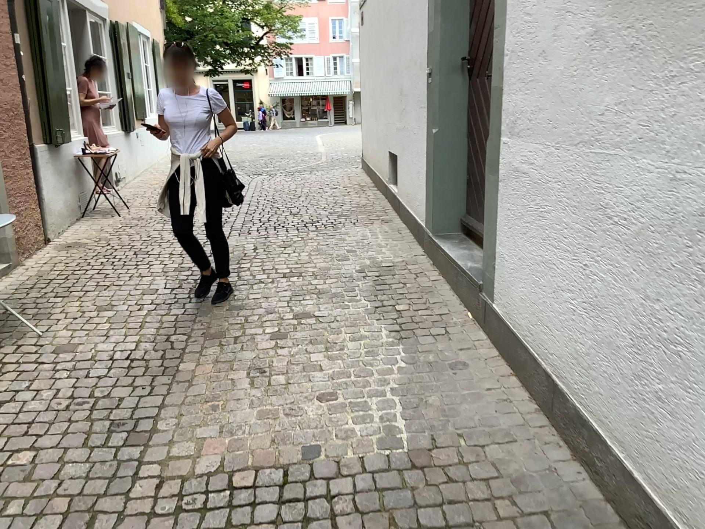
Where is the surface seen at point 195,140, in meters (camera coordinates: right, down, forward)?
(-0.95, -0.78, 3.68)

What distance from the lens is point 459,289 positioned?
3688 millimetres

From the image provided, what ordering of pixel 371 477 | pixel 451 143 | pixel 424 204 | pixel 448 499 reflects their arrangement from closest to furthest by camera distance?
pixel 448 499 < pixel 371 477 < pixel 451 143 < pixel 424 204

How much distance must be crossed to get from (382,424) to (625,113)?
148cm

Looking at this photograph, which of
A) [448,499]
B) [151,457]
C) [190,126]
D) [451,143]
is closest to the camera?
[448,499]

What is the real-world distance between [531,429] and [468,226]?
2201mm

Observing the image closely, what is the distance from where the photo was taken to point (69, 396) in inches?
109

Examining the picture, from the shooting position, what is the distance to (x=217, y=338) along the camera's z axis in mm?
3328

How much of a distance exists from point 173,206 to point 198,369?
1.27 metres

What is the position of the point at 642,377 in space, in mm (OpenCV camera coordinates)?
(865, 330, 1720)

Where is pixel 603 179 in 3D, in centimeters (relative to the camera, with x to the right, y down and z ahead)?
(83, -28, 190)

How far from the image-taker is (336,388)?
273 centimetres

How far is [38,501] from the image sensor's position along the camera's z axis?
2070 millimetres

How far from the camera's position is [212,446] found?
2361mm

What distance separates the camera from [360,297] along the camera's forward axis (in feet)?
12.6

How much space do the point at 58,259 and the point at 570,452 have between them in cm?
429

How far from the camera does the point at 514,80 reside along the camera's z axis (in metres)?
2.63

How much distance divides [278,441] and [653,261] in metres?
1.53

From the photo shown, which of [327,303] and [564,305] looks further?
[327,303]

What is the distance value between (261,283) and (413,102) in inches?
82.0

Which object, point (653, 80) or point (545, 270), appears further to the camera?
point (545, 270)

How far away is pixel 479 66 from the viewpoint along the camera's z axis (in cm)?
393

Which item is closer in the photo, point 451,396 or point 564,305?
point 564,305
